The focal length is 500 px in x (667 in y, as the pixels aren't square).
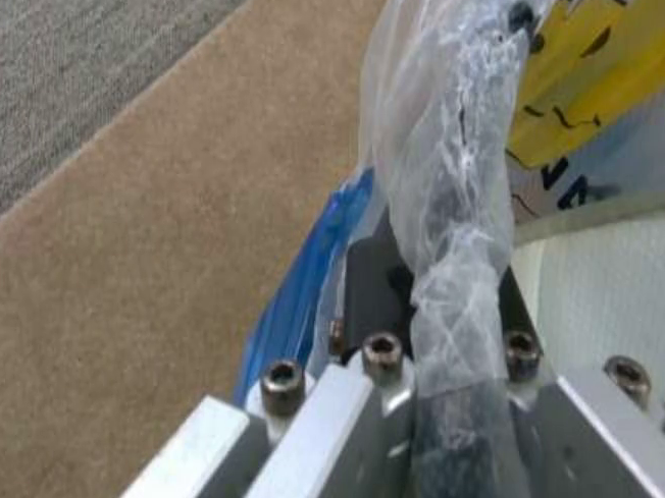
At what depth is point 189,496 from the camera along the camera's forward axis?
0.073 meters

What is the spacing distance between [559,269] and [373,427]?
0.163 meters

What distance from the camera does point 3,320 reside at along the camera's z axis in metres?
0.432

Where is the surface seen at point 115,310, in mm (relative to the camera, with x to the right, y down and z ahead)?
(-187, 39, 452)

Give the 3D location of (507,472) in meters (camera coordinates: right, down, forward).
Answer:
(0.033, 0.031, 0.092)

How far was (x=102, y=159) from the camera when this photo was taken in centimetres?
51.0

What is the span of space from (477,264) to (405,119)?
0.120 ft

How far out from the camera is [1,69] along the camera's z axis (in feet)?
1.771

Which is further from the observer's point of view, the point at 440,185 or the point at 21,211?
the point at 21,211

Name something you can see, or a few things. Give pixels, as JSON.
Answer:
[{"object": "clear plastic liner", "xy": [454, 170]}]

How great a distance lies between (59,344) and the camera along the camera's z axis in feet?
1.419

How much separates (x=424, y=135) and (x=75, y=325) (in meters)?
0.409

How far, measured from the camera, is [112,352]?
438 millimetres

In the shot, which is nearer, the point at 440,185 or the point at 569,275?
the point at 440,185

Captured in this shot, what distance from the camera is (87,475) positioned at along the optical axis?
400 millimetres

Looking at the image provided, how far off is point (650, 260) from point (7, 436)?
439 millimetres

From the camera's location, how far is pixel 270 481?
73 mm
